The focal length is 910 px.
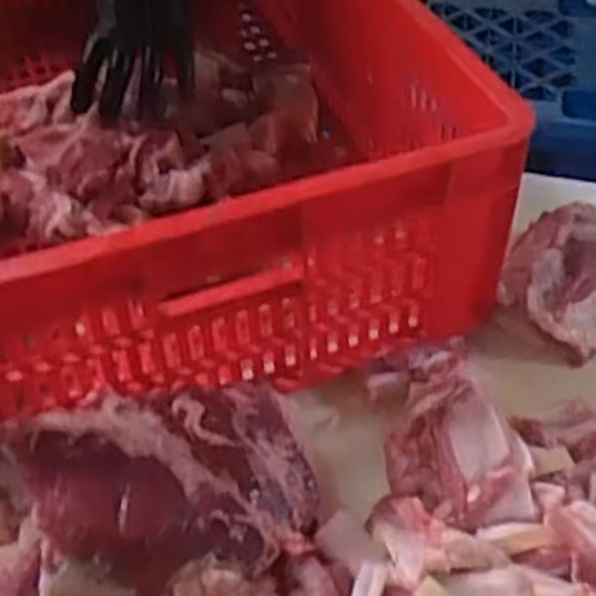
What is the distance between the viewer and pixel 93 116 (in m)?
0.728

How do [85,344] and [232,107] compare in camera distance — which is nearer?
[85,344]

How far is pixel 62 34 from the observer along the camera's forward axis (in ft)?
3.369

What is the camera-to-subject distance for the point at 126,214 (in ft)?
2.384

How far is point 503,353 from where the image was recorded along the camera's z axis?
2.146ft

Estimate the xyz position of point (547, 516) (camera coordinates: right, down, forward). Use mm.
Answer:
(143, 124, 518)

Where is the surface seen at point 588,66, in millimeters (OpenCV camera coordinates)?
(642, -511, 1944)

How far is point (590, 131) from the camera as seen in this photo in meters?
1.812

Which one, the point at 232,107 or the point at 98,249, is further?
the point at 232,107

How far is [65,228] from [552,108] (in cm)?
136.5

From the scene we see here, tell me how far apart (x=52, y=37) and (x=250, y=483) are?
2.229 feet

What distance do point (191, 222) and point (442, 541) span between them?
8.64 inches

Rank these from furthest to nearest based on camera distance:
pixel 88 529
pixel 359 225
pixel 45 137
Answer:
pixel 45 137 > pixel 359 225 > pixel 88 529

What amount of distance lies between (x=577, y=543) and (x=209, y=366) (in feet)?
0.809

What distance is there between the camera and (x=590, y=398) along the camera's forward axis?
1.993ft

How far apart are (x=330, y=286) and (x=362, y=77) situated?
0.242 m

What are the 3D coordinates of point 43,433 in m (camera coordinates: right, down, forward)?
(-0.139, 0.074, 0.510)

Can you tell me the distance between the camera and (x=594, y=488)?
561 millimetres

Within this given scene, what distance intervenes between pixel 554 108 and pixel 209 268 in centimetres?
148.4

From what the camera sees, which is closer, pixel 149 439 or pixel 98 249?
pixel 98 249

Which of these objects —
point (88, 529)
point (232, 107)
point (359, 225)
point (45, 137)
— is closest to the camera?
point (88, 529)

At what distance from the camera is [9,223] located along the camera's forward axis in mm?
753

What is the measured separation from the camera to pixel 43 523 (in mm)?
465
